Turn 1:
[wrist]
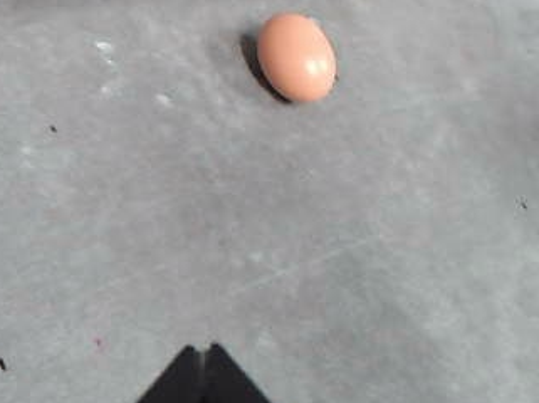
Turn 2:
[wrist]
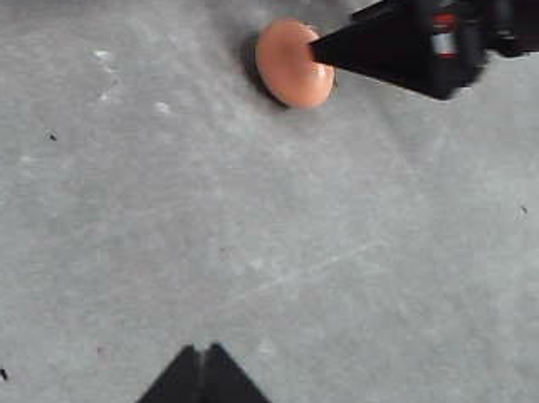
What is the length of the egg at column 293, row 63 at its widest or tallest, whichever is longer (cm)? 5.9
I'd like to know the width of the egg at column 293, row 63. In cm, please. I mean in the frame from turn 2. 3.4
